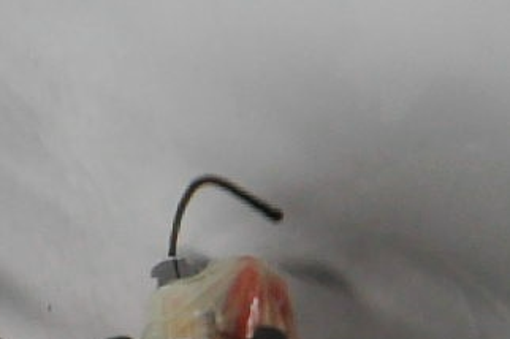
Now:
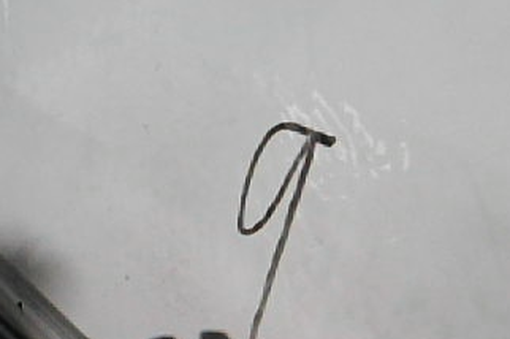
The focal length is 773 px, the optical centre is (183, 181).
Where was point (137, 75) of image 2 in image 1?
[13, 60]
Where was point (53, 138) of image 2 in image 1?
out of view
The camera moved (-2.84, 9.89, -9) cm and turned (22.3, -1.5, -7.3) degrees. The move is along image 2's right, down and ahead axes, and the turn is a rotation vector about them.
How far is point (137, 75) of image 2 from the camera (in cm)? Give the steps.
In image 1: (13, 60)
Lens distortion: small
With the camera's turn undone = (13, 60) rotated by (-22.3, 1.5, 7.3) degrees = (30, 344)
Parallax in y = 344 - 75 = 269 px
Pixels from centre = 344 - 181 = 163 px
Depth = (focal length * move down - pixels from centre * move ahead) / parallax = (773 * 9.89 - 163 * (-9)) / 269 = (7644.97 - (-1467)) / 269 = 9111.97 / 269 = 33.9 cm
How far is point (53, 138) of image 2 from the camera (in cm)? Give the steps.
In image 1: out of view, so can't triangulate
Depth: about 37.5 cm
